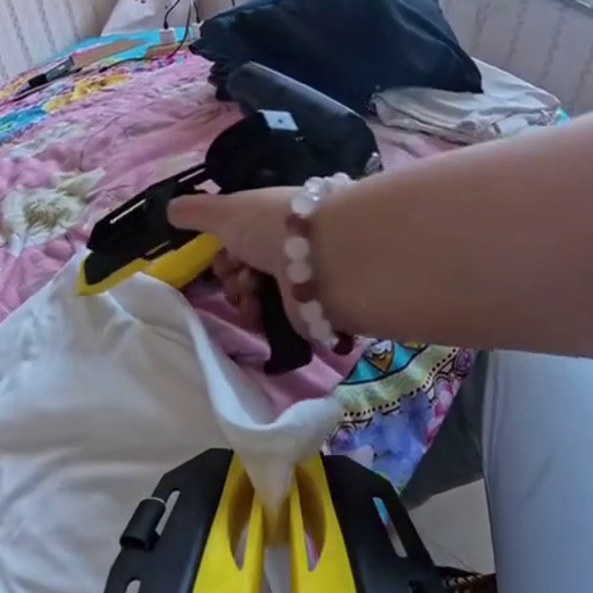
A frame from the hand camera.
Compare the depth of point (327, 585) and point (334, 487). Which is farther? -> point (334, 487)
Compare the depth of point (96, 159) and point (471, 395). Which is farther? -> point (96, 159)
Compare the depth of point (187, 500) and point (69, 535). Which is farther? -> point (69, 535)
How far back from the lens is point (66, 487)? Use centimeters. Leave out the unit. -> 20.1
